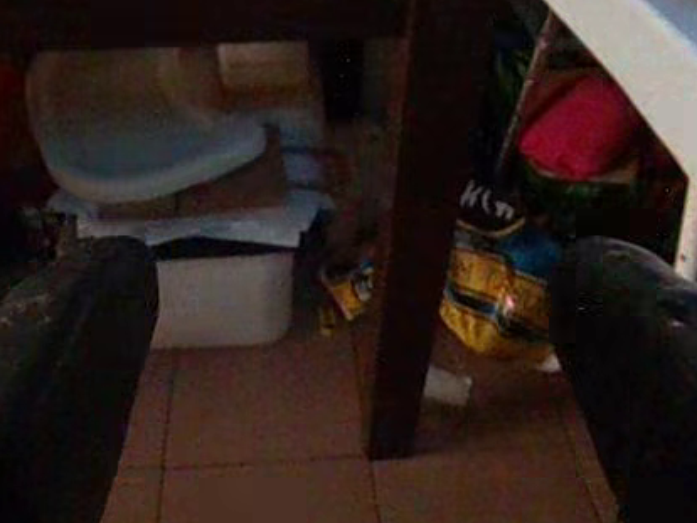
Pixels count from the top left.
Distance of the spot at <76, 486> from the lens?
2.8in
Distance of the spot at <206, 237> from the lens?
33.3in
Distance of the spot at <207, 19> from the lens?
17.7in
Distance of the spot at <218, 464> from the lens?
34.0in
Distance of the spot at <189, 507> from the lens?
32.6in
